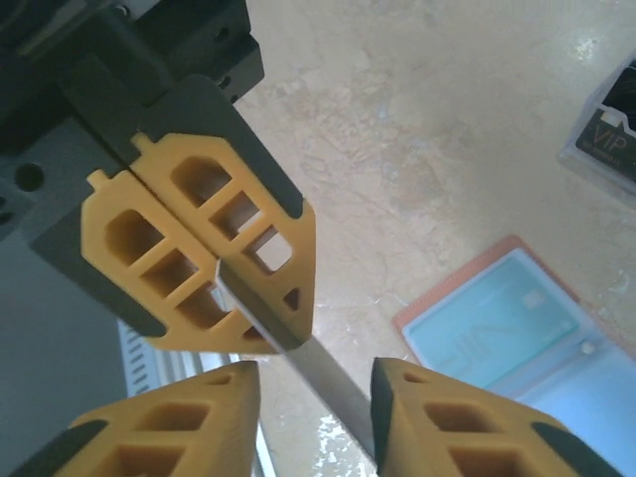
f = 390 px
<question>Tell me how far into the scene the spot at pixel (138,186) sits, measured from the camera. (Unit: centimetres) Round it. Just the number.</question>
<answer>8</answer>
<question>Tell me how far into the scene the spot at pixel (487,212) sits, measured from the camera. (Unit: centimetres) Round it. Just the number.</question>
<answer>28</answer>
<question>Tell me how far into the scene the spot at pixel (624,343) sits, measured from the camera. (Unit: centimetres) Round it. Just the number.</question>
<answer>22</answer>
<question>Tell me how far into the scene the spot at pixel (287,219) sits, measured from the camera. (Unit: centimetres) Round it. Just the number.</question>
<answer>9</answer>
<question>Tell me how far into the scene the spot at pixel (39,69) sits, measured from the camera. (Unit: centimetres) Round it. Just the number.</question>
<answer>8</answer>
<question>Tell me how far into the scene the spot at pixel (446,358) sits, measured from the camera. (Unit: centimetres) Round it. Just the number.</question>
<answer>25</answer>
